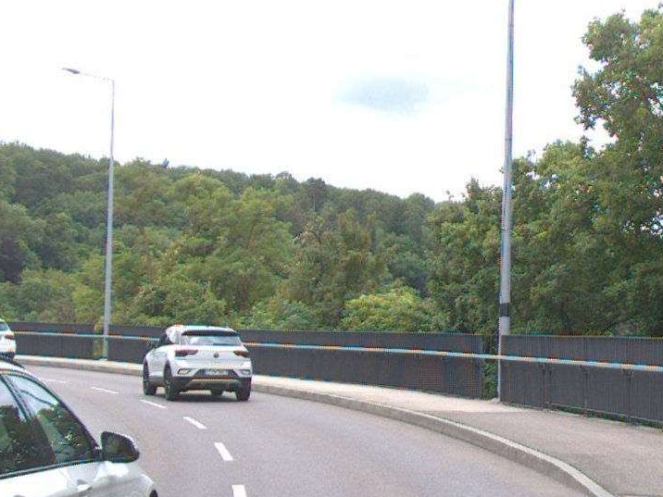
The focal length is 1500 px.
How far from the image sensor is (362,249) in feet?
163

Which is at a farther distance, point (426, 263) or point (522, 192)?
point (426, 263)

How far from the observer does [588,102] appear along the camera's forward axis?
29.3 m

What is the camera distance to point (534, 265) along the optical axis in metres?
35.2

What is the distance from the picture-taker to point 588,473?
614 inches

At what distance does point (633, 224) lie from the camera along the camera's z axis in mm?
31385

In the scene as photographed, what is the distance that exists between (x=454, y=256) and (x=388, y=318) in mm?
5091

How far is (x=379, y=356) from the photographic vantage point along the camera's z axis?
38.0 meters

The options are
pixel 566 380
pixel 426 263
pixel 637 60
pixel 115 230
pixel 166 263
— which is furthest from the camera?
pixel 166 263

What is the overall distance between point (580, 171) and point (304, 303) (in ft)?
67.9

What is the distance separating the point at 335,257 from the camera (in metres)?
50.1

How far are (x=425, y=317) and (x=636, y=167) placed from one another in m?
10.2

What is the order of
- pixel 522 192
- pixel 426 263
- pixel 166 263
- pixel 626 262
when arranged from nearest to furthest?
1. pixel 626 262
2. pixel 522 192
3. pixel 426 263
4. pixel 166 263

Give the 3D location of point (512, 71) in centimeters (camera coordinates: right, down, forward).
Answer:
(371, -348, 3075)

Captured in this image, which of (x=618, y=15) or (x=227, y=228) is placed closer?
(x=618, y=15)

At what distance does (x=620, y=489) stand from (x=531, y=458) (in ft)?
11.1

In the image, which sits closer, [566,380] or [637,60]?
[566,380]

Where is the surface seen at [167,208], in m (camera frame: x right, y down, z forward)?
(-7.47, -1.72, 71.22)

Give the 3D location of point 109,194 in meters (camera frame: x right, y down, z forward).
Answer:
(-9.81, -2.25, 69.79)

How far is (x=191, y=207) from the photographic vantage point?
70.2 metres

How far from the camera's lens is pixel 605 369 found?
24.0 m

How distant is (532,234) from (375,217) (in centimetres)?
1169

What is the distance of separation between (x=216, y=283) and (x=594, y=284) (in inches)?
1378
